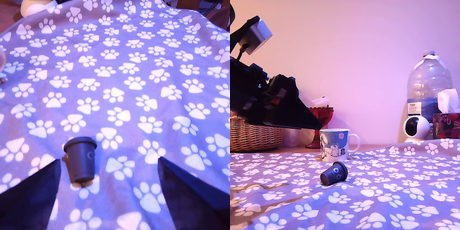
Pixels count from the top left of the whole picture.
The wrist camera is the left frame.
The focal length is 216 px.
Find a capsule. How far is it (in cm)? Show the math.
Position in the image: (80, 158)
Edges: (80, 136), (80, 182)
Apparent size = 182 - 136 = 46 px
Real size ≈ 4.6 cm
Depth = focal length · real size / apparent size = 216 · 4.6 / 46 = 21.6 cm
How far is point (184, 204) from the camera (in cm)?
9.2
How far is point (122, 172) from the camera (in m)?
0.231
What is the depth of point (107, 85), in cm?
32.9
